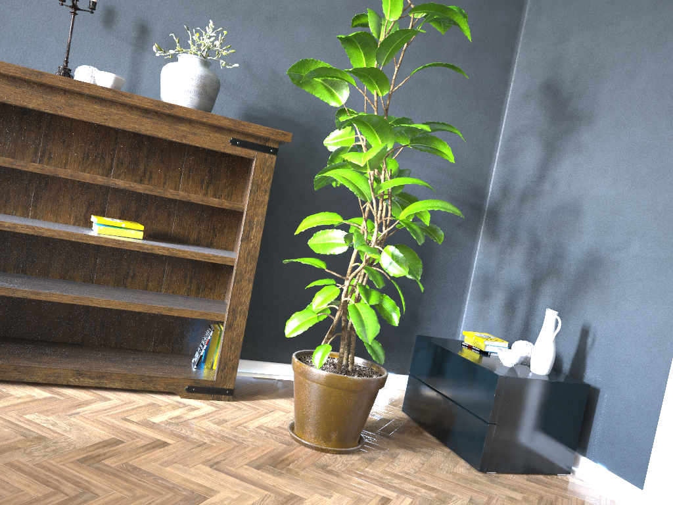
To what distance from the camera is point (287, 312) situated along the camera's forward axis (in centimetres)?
300

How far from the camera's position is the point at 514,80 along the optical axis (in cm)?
328

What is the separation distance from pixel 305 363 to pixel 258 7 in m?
1.70

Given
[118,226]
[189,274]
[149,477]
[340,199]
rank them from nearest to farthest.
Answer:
[149,477] < [118,226] < [189,274] < [340,199]

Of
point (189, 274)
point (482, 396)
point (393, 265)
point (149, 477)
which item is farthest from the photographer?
point (189, 274)

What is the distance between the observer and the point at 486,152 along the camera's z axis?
330 centimetres

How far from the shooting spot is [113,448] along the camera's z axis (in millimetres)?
1852

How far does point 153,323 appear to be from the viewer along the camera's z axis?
273 cm

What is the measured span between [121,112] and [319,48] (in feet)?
3.62

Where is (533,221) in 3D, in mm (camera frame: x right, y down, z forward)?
(997, -205, 2950)

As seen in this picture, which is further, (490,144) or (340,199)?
(490,144)

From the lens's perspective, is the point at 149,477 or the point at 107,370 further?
the point at 107,370

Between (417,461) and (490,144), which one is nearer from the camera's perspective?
(417,461)

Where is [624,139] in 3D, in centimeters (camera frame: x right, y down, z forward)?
(123, -52, 249)

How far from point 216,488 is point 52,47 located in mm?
1957

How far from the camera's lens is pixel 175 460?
1.85 meters

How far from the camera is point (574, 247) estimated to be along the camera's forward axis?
2.66 m

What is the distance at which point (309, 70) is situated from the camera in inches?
91.4

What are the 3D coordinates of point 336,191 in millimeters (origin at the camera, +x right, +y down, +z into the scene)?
(2, -366, 3013)

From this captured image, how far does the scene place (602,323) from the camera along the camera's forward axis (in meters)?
2.45

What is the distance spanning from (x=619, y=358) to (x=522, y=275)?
0.72 metres

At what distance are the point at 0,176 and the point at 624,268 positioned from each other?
8.57 feet

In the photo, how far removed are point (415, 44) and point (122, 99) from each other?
160cm
